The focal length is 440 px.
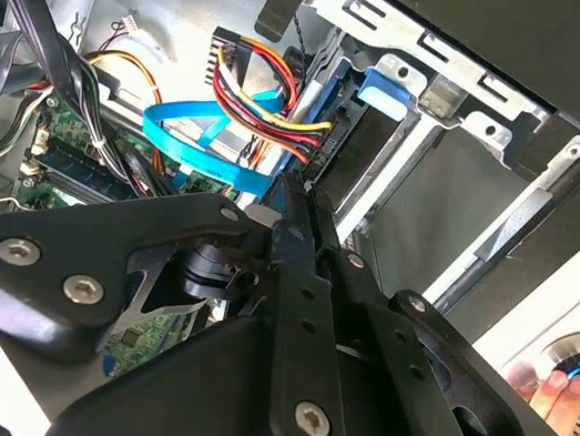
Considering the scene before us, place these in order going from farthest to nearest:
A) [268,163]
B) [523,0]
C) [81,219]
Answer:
[268,163]
[523,0]
[81,219]

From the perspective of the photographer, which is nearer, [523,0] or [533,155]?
[523,0]

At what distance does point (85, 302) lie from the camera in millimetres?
67

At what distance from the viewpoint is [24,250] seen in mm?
70

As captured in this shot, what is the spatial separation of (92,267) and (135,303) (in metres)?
0.021

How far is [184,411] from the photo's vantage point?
0.061 meters

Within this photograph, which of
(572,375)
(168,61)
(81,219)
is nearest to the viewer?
(81,219)

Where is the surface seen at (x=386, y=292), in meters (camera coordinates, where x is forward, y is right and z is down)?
(0.256, 0.056, 0.043)

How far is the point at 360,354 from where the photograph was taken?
93 mm

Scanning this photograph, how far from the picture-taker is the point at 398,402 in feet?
0.246

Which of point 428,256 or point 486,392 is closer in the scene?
point 486,392

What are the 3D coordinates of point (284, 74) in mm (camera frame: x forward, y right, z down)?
(201, -3, -65)

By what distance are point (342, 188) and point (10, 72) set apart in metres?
0.207

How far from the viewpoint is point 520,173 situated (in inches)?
5.70

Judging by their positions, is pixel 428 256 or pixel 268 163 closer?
pixel 268 163

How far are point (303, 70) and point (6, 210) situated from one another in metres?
0.248

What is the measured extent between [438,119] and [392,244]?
139 mm

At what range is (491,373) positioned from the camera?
103 millimetres

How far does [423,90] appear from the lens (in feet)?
0.478

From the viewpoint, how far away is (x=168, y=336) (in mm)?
378

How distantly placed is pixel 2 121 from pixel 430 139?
31.0 cm

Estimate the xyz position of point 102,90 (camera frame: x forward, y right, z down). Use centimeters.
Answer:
(30.2, -13.1, -8.9)

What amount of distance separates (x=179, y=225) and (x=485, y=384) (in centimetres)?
7.6
